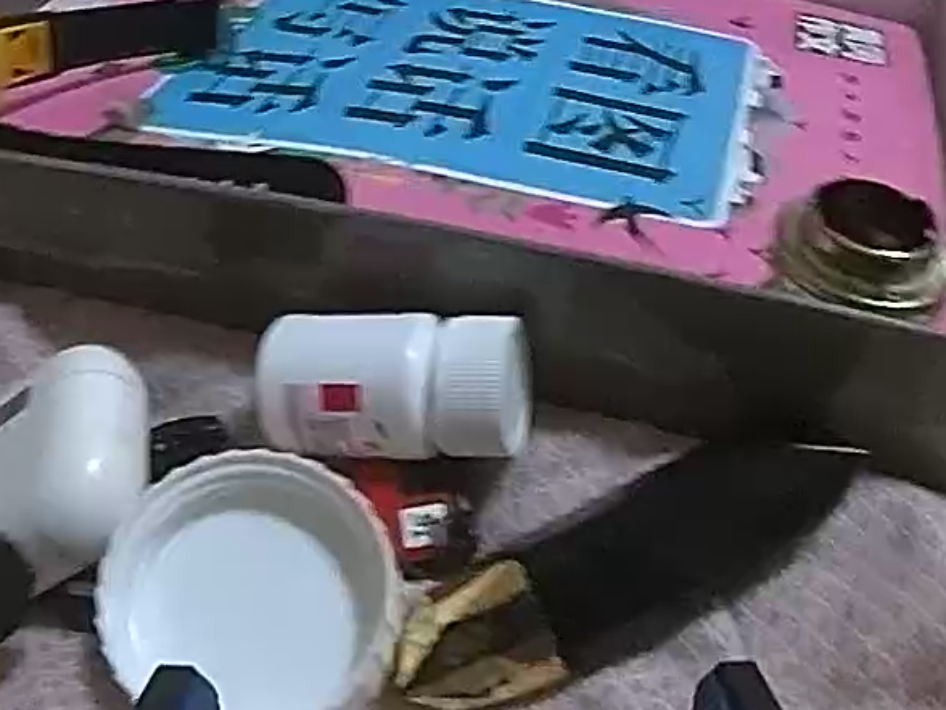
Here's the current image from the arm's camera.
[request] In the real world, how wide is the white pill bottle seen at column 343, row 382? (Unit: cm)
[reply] approx. 2.5 centimeters
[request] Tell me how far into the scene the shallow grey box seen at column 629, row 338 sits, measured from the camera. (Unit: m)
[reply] approx. 0.177 meters
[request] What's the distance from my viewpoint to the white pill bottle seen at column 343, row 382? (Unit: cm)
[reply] approx. 17.2 centimeters
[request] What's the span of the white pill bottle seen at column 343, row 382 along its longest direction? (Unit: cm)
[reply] approx. 4.9 centimeters
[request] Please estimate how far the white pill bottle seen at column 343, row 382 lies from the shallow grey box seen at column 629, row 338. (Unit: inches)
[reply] approx. 2.0 inches
